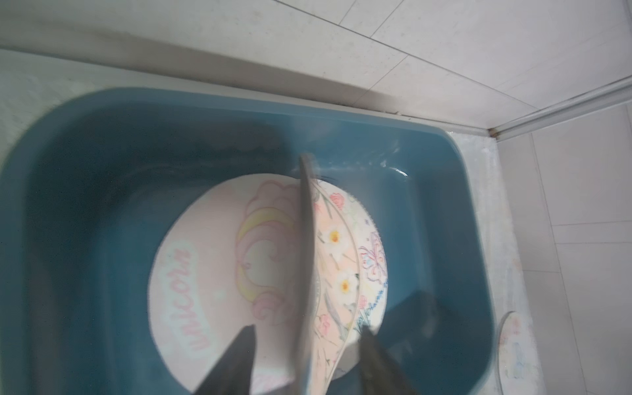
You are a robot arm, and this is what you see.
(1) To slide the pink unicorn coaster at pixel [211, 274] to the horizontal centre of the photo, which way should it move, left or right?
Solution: right
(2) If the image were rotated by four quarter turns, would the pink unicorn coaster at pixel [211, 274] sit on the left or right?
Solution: left
